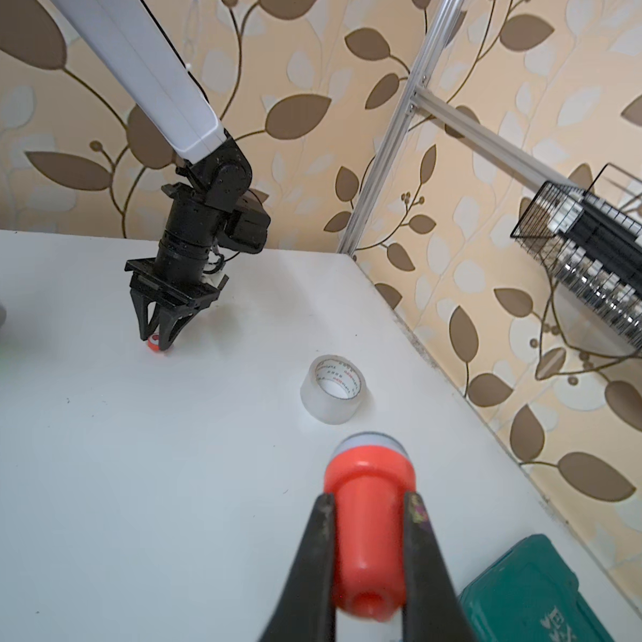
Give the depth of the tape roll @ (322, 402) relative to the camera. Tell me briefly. Seen from the camera, the tape roll @ (322, 402) lies at a depth of 555 mm.
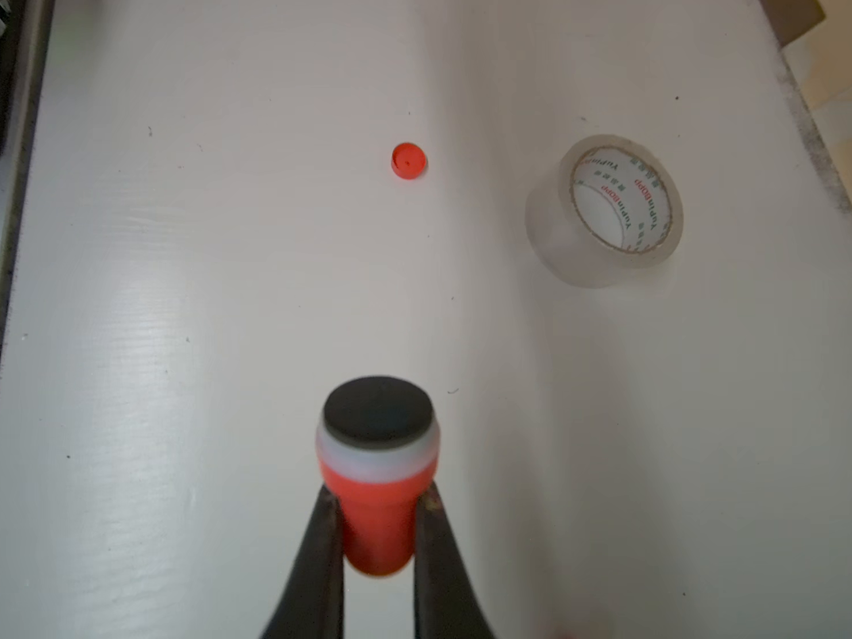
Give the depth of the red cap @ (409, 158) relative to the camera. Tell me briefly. Seen from the camera, the red cap @ (409, 158) lies at a depth of 294 mm.
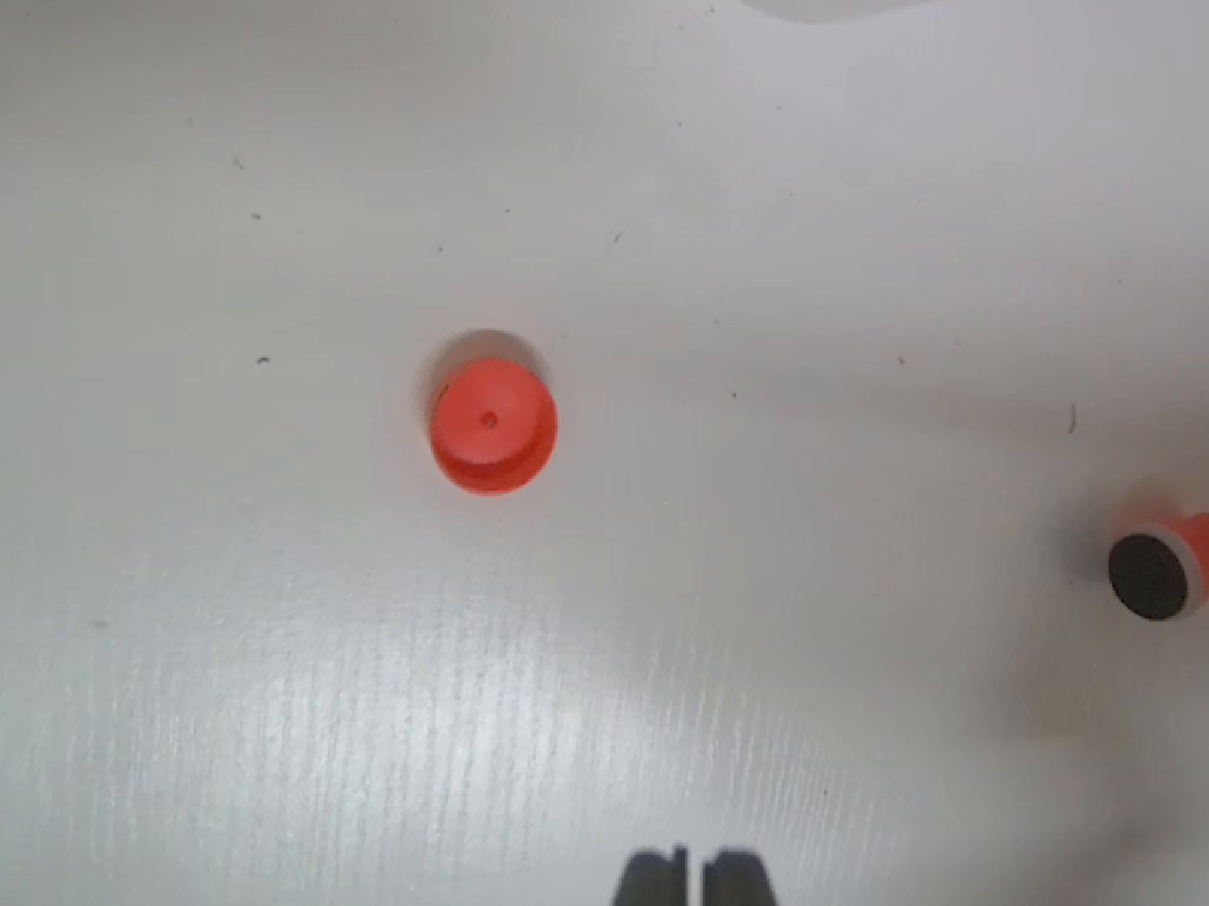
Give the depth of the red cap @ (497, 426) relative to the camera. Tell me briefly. Seen from the camera, the red cap @ (497, 426) lies at a depth of 210 mm.
